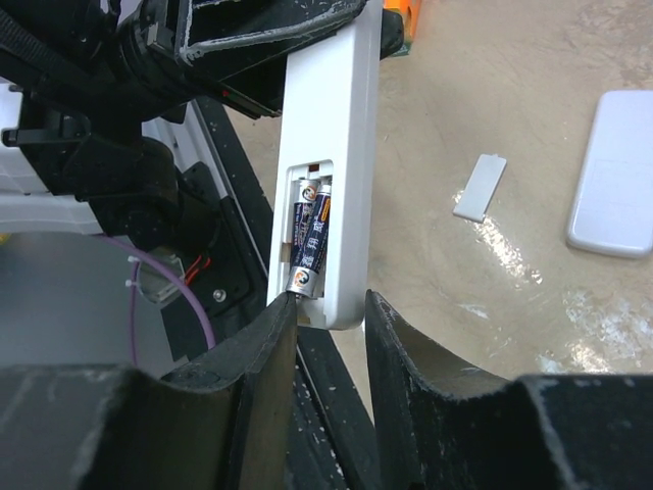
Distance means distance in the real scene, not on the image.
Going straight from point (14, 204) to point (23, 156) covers 0.061 meters.
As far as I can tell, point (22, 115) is 0.259 meters from the camera.
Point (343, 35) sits 0.149 meters from the camera.
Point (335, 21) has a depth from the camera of 0.146 meters.
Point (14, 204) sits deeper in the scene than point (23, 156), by 0.039 meters.
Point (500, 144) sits 0.357 meters from the camera.
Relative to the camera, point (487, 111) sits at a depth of 0.373 meters.
